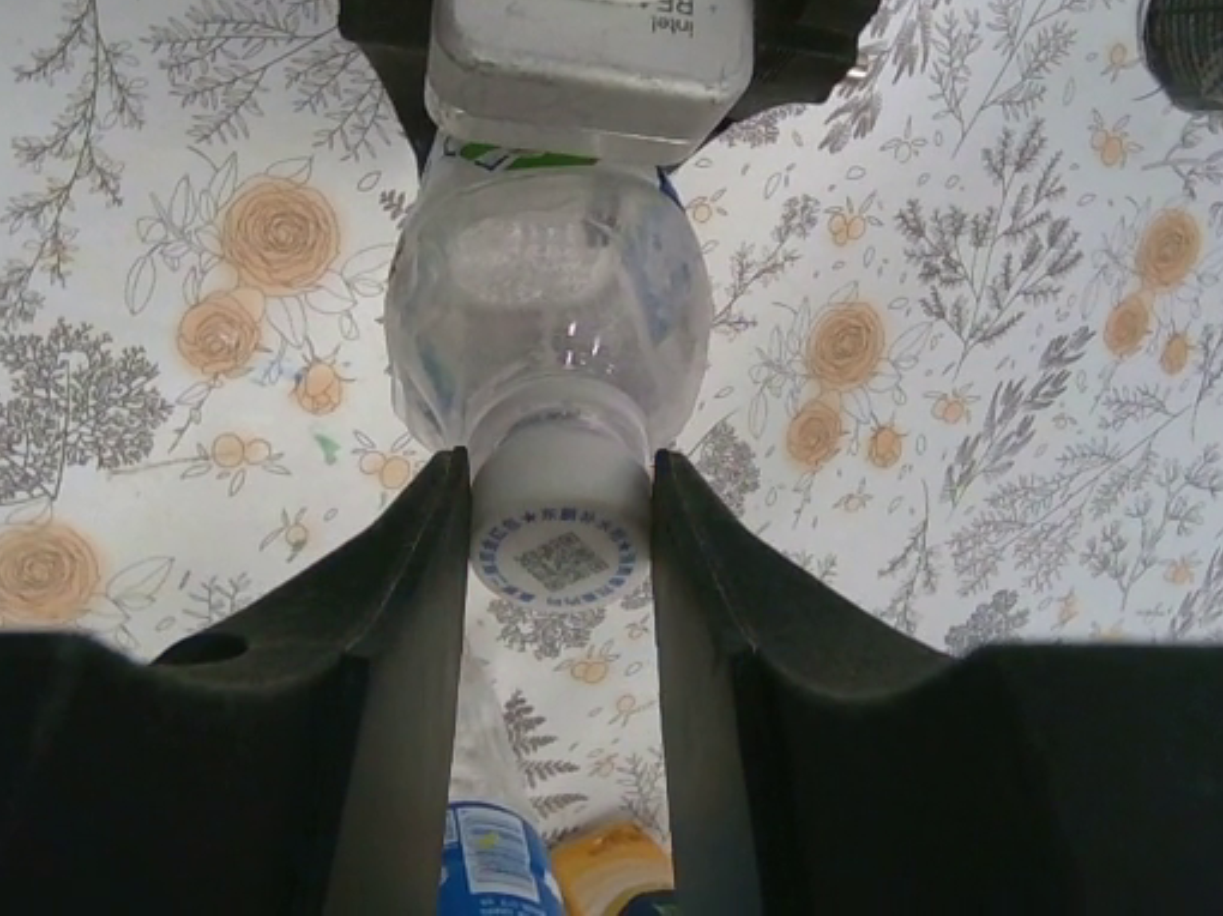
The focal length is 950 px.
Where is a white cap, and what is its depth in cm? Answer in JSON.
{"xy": [562, 495], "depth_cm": 13.4}
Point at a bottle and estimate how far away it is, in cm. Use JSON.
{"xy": [547, 310], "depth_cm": 16.8}
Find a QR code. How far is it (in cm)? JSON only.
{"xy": [562, 562], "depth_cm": 14.1}
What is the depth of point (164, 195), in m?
0.31
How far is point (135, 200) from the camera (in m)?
0.31
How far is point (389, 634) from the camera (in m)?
0.08
